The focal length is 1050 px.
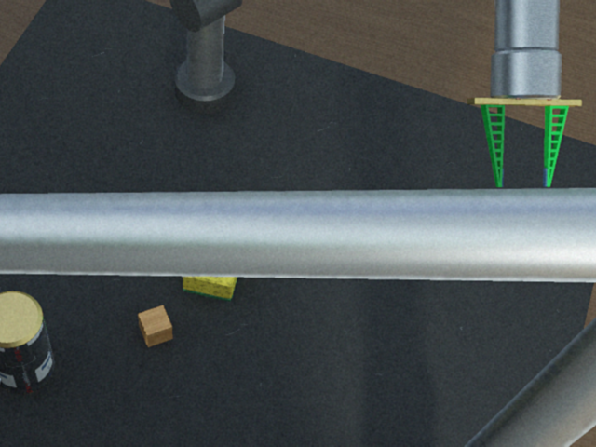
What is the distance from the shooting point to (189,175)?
1338 millimetres

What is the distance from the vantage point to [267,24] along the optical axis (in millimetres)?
2452

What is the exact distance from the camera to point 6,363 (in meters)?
1.088

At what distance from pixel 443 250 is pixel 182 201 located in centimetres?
17.1

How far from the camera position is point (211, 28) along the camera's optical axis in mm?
1282

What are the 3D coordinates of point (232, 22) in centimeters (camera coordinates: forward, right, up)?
(244.6, -15.4, 47.0)

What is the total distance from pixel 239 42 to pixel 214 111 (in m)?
0.136

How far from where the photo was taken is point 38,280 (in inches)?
48.66

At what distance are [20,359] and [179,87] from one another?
1.486 ft

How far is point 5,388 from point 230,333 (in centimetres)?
26.0

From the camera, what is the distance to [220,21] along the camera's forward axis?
1.283 m

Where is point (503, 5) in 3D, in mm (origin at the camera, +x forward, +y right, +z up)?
(978, 191, 204)

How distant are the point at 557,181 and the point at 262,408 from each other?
0.510m

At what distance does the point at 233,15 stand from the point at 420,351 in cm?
141.9

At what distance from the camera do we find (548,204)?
603mm

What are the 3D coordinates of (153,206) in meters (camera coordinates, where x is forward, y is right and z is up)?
(0.670, -0.093, 0.011)

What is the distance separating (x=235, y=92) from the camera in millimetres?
1420

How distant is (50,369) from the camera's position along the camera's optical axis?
3.787 feet
